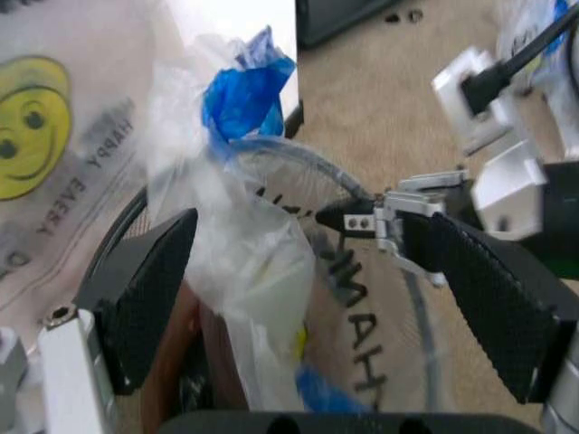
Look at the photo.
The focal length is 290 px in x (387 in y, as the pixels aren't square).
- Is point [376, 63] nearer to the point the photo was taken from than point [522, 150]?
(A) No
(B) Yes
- (A) No
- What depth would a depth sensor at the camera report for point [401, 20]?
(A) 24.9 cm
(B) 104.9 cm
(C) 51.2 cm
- (B) 104.9 cm
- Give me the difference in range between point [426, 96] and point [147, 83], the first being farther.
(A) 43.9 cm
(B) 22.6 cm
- (A) 43.9 cm
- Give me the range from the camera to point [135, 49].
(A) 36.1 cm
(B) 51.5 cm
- (A) 36.1 cm
